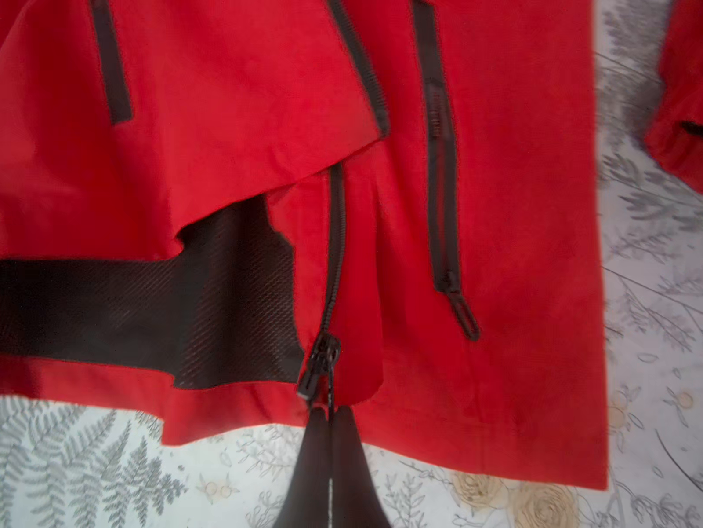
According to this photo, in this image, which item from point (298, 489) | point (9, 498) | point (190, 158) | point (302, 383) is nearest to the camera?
point (298, 489)

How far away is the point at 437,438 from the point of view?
17.5cm

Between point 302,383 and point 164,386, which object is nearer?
point 302,383

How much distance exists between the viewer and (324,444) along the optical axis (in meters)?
0.079

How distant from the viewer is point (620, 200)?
0.198m

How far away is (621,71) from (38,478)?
0.439m

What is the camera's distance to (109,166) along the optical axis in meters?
0.143

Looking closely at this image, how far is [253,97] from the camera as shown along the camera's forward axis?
0.140 meters

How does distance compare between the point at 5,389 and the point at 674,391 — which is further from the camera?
the point at 674,391

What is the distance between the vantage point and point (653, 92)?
205mm

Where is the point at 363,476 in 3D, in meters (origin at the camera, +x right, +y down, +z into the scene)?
(0.002, 0.045, 0.068)

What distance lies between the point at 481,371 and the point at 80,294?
0.235 meters

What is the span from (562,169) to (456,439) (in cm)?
16.0

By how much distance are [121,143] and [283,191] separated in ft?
0.312

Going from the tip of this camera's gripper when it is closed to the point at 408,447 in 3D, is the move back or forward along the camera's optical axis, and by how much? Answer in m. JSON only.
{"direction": "forward", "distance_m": 0.080}

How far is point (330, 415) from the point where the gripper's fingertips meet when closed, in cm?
0.4

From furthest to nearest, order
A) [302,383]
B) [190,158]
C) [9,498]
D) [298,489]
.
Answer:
1. [9,498]
2. [190,158]
3. [302,383]
4. [298,489]

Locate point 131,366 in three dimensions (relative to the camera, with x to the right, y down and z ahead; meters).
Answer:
(-0.131, 0.057, 0.166)

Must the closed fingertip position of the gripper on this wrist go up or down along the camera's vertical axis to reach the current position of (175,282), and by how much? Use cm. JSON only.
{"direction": "up", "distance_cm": 4.0}

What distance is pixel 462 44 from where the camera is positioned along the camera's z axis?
0.581 ft

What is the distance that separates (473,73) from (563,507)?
24.0cm

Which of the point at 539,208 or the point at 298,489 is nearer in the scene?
the point at 298,489

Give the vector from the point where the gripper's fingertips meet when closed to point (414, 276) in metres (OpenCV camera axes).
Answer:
(0.041, -0.043, 0.070)

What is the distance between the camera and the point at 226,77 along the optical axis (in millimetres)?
141

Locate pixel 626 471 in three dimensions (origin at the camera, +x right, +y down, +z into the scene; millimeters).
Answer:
(158, 112, 185)

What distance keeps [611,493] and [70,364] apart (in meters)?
0.325

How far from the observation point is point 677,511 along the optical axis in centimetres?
18.5
